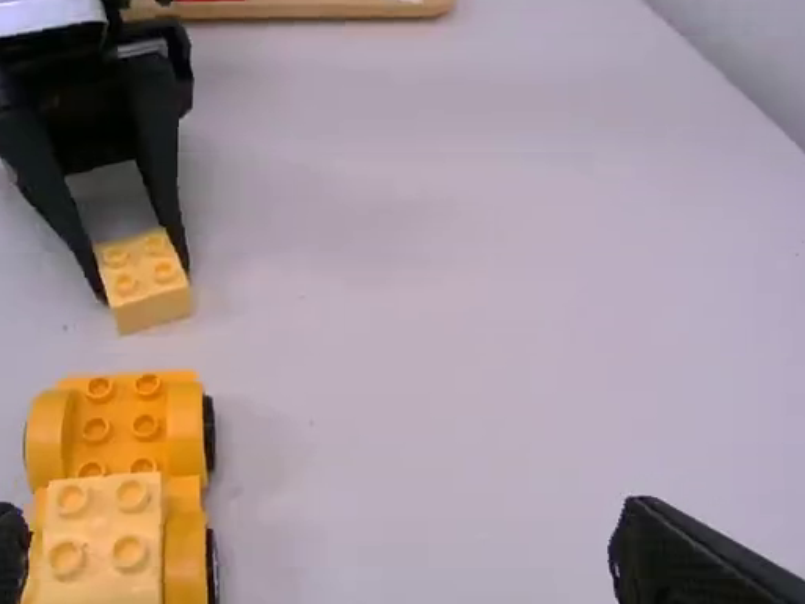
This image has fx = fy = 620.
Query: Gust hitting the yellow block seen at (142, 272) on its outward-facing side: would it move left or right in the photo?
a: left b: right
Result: b
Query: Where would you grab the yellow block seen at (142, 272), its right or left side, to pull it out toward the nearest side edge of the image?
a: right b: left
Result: b
